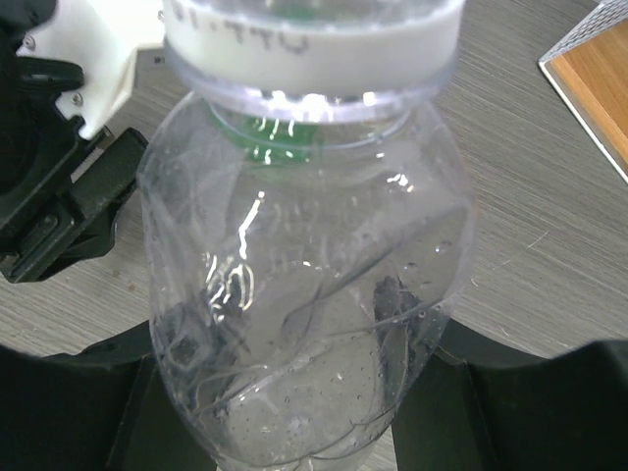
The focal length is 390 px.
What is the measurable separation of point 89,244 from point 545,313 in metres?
0.37

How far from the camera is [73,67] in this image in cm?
16.5

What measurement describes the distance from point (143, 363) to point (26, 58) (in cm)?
16.0

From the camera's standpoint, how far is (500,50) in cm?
40.8

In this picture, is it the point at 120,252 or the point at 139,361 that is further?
the point at 120,252

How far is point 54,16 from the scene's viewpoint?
163 millimetres

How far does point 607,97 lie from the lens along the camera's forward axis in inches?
15.64

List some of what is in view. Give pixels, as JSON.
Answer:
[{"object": "plain clear bottle", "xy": [303, 275]}]

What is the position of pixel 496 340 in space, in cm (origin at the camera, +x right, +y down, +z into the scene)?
(15.6, 9.1, 33.1)

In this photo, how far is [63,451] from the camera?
0.166ft

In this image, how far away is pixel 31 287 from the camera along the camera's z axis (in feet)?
0.94

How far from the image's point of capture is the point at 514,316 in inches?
13.32

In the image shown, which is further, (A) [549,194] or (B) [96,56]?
(A) [549,194]

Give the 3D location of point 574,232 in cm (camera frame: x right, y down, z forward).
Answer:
(25.0, -0.3, 36.7)

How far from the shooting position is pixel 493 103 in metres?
0.39

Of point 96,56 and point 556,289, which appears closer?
point 96,56

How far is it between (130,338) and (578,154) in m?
0.45
